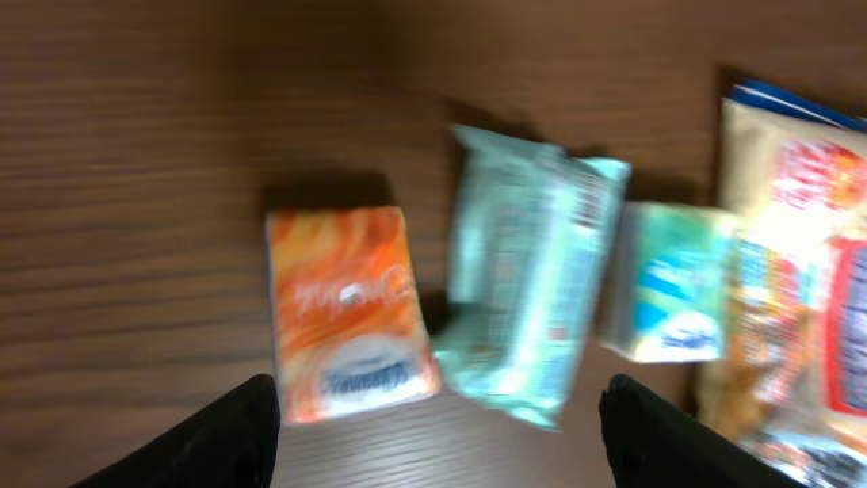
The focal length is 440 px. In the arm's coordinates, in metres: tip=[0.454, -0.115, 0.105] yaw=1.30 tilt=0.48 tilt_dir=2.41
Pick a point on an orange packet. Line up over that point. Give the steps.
Orange packet: pixel (356, 366)
Going straight down, the gripper lands at: (393, 332)
Gap right in the image: about -0.014 m
Gap up in the image: about -0.011 m
Image right, in the arm's axes = (cos(yaw), sin(yaw)) = (cos(1.30), sin(1.30)) = (0.267, 0.964)
Image up, in the arm's axes = (-sin(yaw), cos(yaw)) = (-0.964, 0.267)
Move = gap right * image right + gap up * image up = -0.014 * (0.267, 0.964) + (-0.011) * (-0.964, 0.267) = (0.007, -0.016) m
New position = tip + move = (0.454, -0.115) + (0.007, -0.016) = (0.461, -0.131) m
Length of the move = sqrt(0.007^2 + (-0.016)^2) = 0.017 m
Lined up to begin with (within 0.02 m)? 0.017 < 0.02, so yes
